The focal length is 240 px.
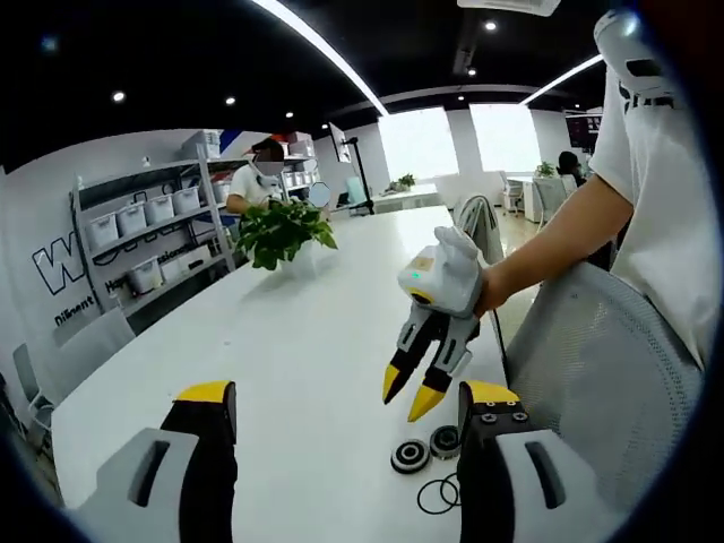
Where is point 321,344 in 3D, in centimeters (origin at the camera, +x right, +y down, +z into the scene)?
(-7.4, 13.9, 47.3)

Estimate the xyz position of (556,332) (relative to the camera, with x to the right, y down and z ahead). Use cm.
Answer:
(26.5, 7.4, 23.3)

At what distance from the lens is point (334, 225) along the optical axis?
6.250ft

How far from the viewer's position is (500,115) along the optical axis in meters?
4.124

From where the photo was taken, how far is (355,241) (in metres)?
1.238

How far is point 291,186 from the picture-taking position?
373.1cm

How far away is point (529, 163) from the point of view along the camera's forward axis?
433.2 centimetres

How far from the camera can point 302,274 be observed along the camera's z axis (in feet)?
2.880

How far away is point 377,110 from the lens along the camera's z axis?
185.44 inches

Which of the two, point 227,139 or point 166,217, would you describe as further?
point 227,139

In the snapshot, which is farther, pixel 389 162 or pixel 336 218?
pixel 389 162

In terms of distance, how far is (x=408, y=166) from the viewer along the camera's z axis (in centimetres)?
528.6

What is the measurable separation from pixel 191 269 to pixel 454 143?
5790mm

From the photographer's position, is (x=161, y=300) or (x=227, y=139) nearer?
(x=161, y=300)

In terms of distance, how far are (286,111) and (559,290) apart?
16.518 ft

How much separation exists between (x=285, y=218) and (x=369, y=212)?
5.074 ft

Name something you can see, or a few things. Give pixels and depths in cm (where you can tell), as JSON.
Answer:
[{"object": "wheels", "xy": [408, 457], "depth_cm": 20.2}, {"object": "grey mesh chair", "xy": [610, 375]}]

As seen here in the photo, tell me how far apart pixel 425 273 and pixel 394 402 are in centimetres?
20.5
